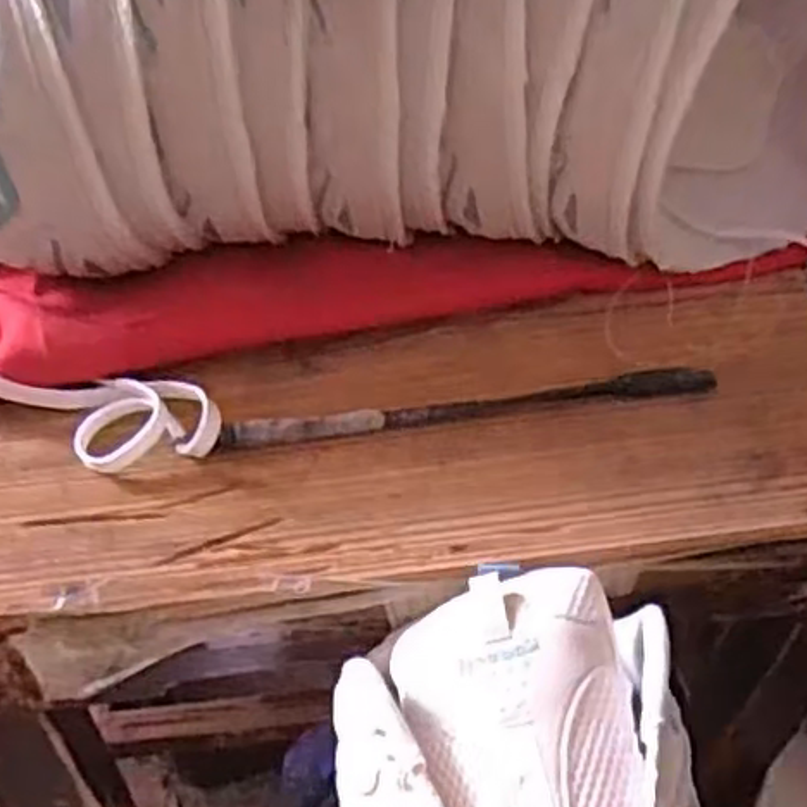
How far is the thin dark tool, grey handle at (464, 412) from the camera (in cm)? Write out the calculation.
Edges: (218, 437), (716, 377)
Actual span ≈ 21.7 cm
Apparent span = sqrt((716 - 218)^2 + (437 - 377)^2) = 502 px
Focal length ≈ 1040 px
Distance from the camera = focal length * actual span / apparent span = 1040 * 21.7 / 502 = 45.0 cm
